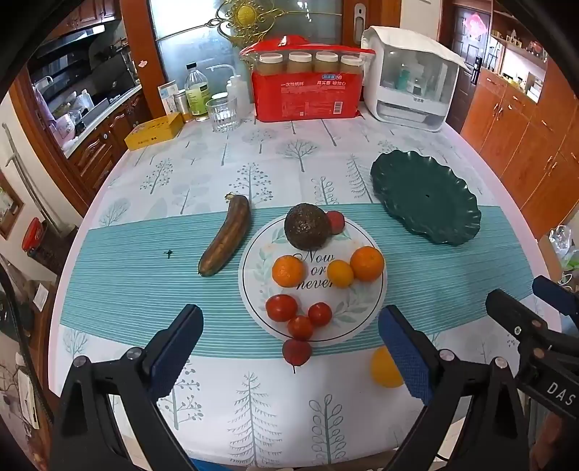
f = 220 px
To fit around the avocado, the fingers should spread 6.0cm.
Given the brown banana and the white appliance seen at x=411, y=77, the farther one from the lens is the white appliance.
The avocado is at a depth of 27.0cm.
